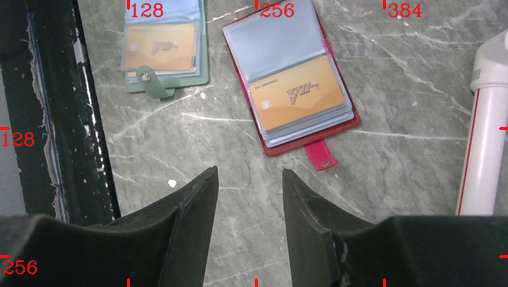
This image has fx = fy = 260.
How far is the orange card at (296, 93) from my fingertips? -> 141mm
